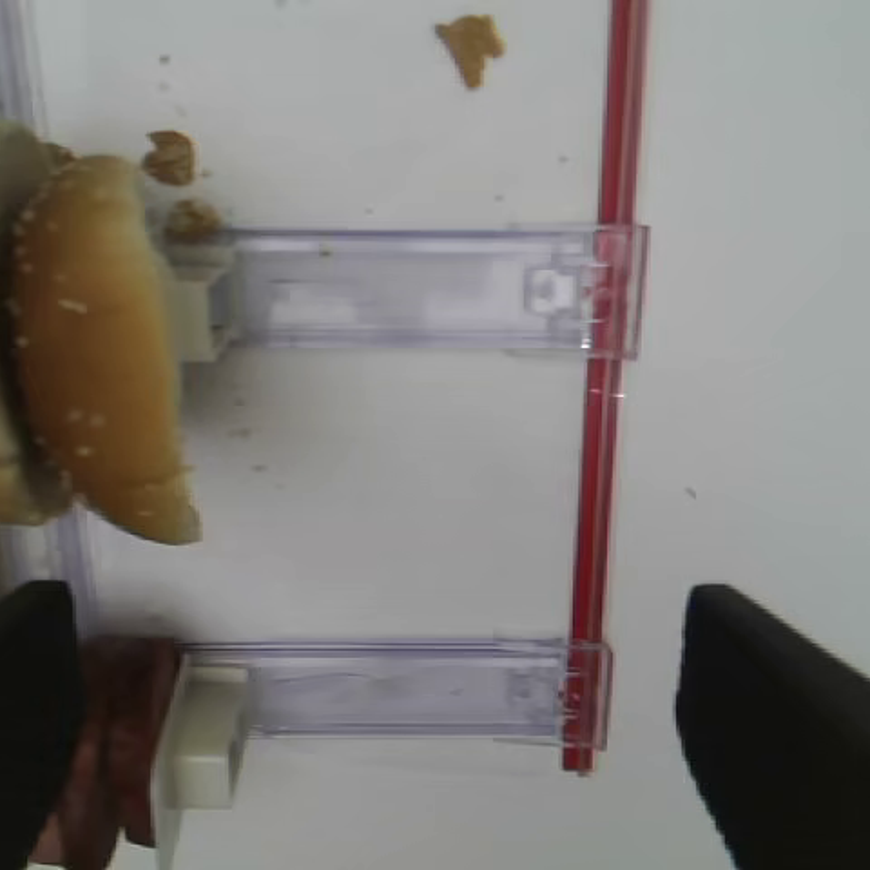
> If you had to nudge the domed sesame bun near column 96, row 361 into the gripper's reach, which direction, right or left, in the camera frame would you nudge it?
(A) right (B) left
A
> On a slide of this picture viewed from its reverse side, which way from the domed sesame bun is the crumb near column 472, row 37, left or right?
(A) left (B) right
A
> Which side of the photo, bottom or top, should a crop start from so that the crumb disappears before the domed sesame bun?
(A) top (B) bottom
A
